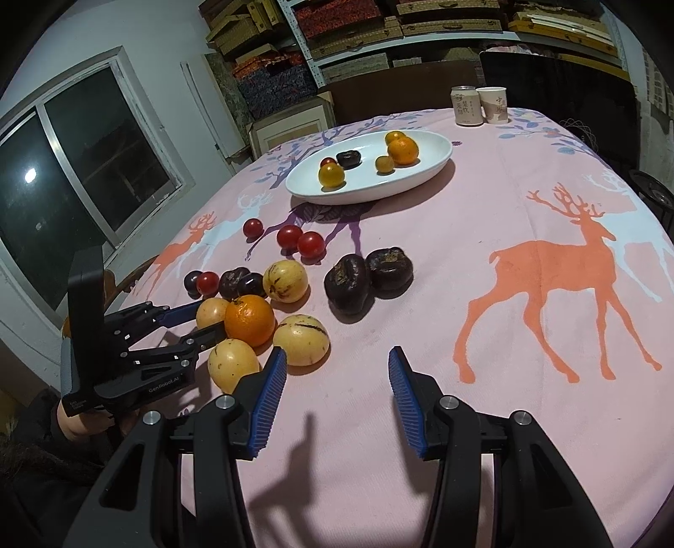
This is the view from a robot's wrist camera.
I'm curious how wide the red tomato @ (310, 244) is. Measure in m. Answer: 0.028 meters.
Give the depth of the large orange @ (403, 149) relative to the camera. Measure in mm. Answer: 324 millimeters.
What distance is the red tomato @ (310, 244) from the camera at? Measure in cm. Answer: 26.1 centimeters.
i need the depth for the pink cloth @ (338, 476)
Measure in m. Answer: 0.120 meters.
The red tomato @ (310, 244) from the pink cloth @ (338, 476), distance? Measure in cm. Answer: 20.9 centimeters.
